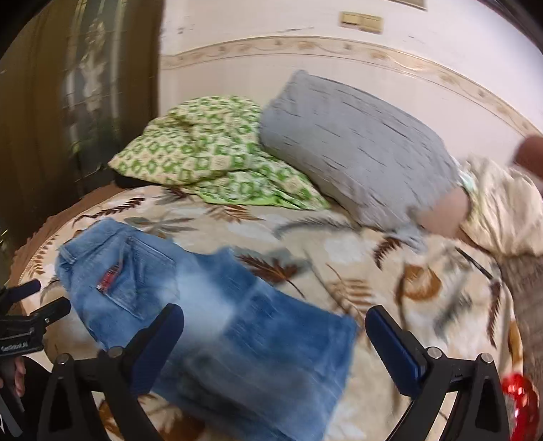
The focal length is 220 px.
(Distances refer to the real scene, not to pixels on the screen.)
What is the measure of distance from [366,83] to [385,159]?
1.545 ft

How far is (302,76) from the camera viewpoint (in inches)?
25.78

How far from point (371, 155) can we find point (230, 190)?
0.362 m

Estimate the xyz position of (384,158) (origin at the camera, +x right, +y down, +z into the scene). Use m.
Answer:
(0.273, -0.157, 0.472)

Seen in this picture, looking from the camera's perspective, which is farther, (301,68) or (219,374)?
(301,68)

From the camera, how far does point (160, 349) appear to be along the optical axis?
0.071m

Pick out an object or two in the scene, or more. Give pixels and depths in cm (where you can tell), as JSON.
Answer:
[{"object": "grey pillow", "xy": [354, 150], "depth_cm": 49.6}, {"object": "dark wooden wardrobe", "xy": [55, 114]}, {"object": "leaf-patterned bed cover", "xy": [376, 274], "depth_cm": 37.1}, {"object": "cream pillow", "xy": [507, 210]}, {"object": "green patterned pillow", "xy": [205, 157], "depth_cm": 54.0}]

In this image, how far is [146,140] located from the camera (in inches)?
23.22

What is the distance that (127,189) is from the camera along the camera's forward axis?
0.592 m

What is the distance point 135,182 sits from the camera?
23.27 inches

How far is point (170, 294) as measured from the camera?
0.261 m

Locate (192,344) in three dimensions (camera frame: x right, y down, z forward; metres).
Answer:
(-0.096, 0.146, 0.220)

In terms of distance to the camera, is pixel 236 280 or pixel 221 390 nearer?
pixel 221 390

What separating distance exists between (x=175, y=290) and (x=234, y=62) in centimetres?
104.5

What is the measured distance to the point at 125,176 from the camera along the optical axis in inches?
23.09

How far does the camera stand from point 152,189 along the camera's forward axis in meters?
0.581

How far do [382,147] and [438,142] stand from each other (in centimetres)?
19.0

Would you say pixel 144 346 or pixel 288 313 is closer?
pixel 144 346
